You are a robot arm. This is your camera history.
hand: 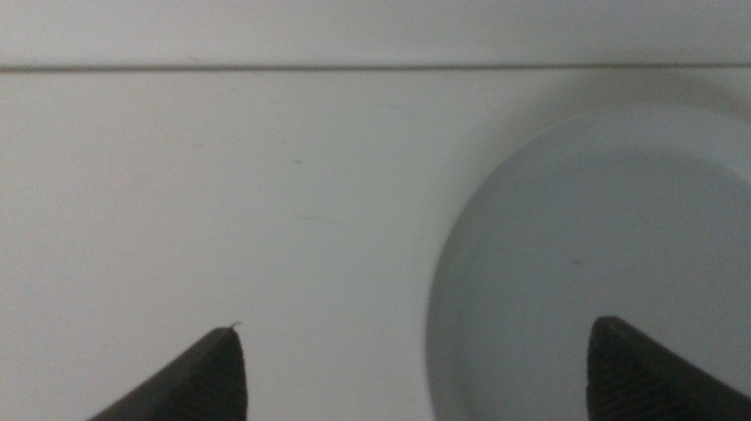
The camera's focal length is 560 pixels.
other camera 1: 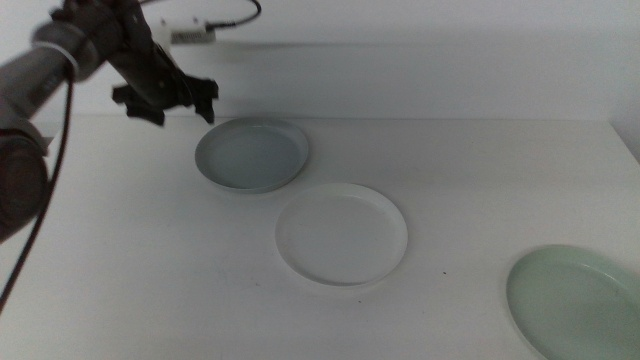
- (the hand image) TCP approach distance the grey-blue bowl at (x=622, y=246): 11 centimeters
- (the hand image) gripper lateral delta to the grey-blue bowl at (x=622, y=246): right by 9 centimeters
